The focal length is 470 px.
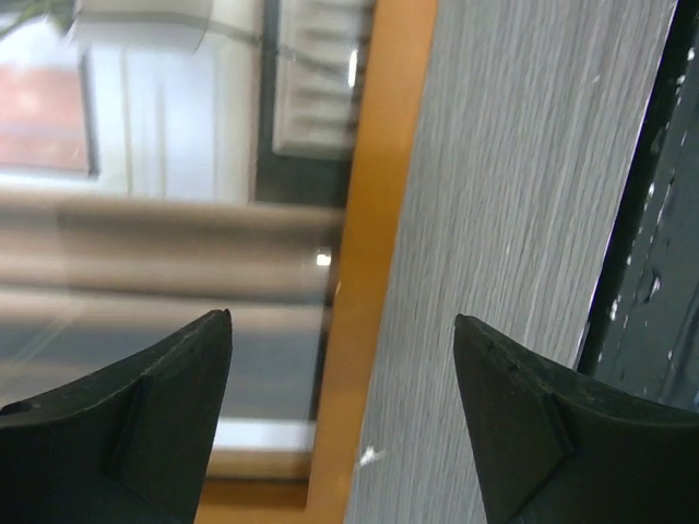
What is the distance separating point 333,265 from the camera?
0.201 meters

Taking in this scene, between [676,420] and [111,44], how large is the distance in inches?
7.46

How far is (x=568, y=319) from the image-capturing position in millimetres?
227

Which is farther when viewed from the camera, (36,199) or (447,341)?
(447,341)

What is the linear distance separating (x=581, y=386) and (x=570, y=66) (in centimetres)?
14.6

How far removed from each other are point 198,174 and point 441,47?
104mm

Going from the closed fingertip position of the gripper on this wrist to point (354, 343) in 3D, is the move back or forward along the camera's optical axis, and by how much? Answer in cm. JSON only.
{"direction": "forward", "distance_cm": 4.5}

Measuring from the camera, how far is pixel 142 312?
0.203 metres

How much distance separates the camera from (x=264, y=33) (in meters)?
0.166

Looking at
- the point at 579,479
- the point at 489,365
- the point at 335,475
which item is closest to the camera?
the point at 579,479

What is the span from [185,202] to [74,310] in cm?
7.0

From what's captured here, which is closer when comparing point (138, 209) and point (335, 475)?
point (138, 209)

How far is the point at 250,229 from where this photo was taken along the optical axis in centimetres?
19.3

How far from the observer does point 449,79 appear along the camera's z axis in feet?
0.596

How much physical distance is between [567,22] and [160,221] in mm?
175

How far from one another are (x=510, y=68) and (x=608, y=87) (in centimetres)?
4.2

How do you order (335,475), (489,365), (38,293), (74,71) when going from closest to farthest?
(489,365)
(74,71)
(38,293)
(335,475)

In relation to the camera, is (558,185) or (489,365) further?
(558,185)

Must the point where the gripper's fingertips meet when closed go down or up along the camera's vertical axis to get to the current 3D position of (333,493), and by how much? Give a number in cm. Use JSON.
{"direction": "down", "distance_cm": 9.2}

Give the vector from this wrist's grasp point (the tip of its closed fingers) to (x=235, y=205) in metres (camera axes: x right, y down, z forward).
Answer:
(-0.043, -0.041, 0.039)

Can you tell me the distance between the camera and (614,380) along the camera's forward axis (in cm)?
24.1

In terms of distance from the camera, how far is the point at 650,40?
7.19 inches

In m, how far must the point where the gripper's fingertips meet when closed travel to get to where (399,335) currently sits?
0.079

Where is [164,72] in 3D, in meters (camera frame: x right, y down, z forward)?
(-0.066, -0.068, 0.168)

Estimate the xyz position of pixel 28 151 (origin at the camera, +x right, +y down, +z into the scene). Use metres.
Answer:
(-0.120, -0.041, 0.174)

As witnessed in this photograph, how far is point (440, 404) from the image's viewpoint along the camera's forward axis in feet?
0.785

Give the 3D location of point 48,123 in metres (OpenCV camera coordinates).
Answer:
(-0.110, -0.051, 0.172)
